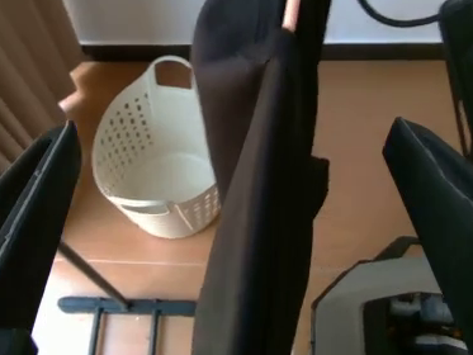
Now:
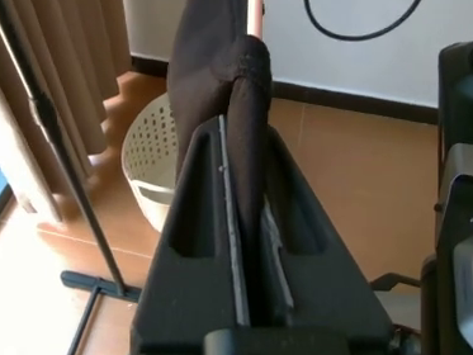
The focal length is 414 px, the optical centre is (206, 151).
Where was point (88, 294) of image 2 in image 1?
[91, 316]
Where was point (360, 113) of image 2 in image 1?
[336, 62]
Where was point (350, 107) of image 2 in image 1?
[324, 57]
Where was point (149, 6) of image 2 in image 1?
out of view
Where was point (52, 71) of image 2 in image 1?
out of view
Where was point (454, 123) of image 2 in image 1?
out of view
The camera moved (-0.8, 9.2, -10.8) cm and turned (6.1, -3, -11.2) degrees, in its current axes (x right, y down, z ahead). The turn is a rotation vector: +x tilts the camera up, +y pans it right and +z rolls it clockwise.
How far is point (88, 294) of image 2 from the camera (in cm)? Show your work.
Match in image 1: (91, 316)
Lens distortion: small
Corrected for the turn = (91, 316) rotated by (-6.1, 3, 11.2) degrees = (74, 341)
Disparity in y = 341 − 294 = 47 px
Pixels from centre = 341 − 151 = 190 px
Depth = (focal length × move down − pixels from centre × move ahead) / disparity = (414 × 9.2 − 190 × (-10.8)) / 47 = (3808.8 − (-2052)) / 47 = 5860.8 / 47 = 124.7 cm
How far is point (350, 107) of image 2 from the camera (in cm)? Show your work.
Match in image 1: (324, 57)
Lens distortion: small
Corrected for the turn = (324, 57) rotated by (-6.1, 3, 11.2) degrees = (358, 128)
Disparity in y = 128 − 107 = 21 px
Pixels from centre = 128 − 151 = -23 px
Depth = (focal length × move down − pixels from centre × move ahead) / disparity = (414 × 9.2 − (-23) × (-10.8)) / 21 = (3808.8 − 248.4) / 21 = 3560.4 / 21 = 169.5 cm
